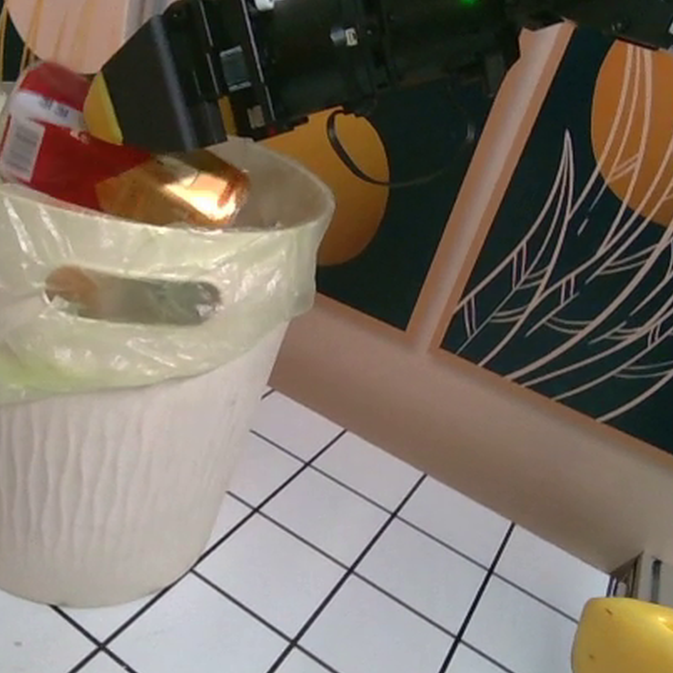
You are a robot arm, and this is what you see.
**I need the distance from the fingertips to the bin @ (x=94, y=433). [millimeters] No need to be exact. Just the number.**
283

